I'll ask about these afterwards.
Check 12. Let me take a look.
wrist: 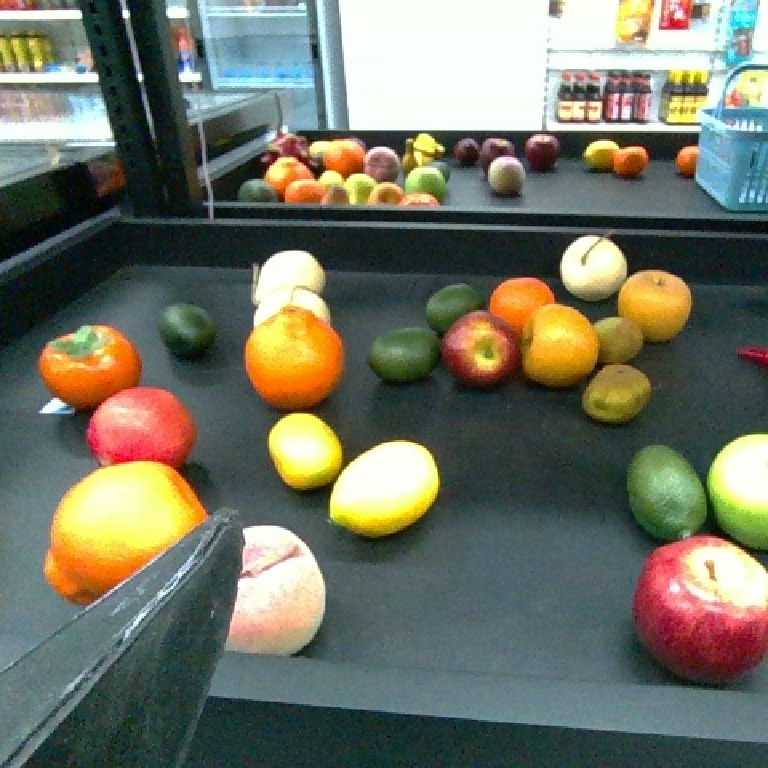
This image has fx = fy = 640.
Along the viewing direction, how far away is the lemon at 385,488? About 49 cm.
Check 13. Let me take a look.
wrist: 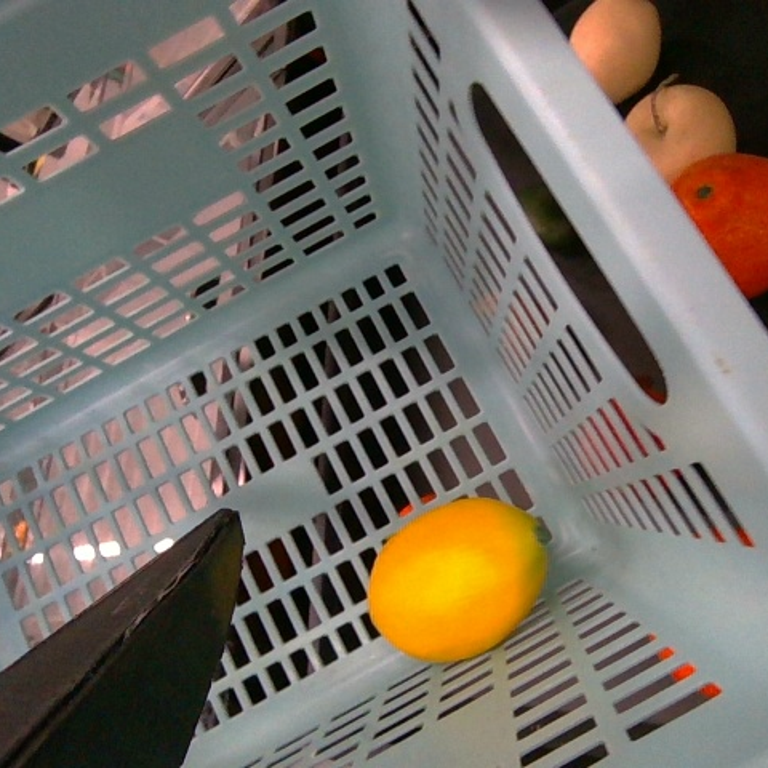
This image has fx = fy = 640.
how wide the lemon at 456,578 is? It measures about 8 cm.
